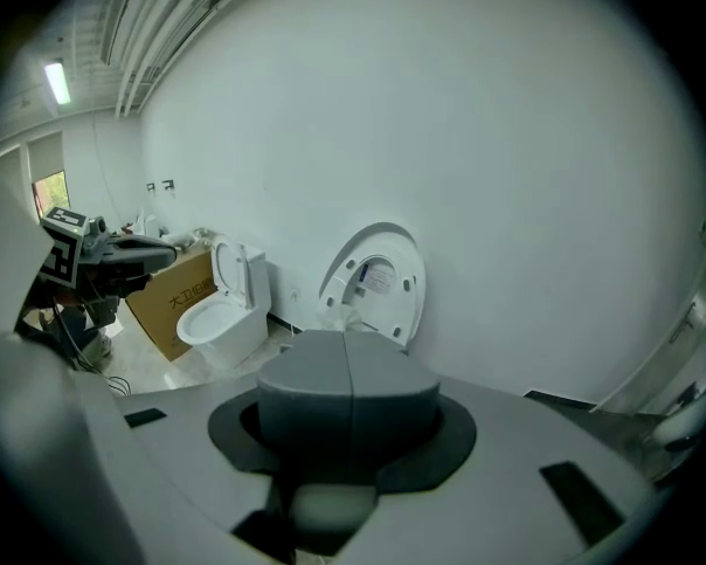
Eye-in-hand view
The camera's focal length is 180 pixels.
- farther object (pixel column 232, row 268 | pixel column 493, row 179): Pixel column 232, row 268
- pixel column 434, row 215 vs pixel column 435, row 338 farther: Pixel column 435, row 338
- estimated depth of pixel column 270, row 336: 1315 millimetres
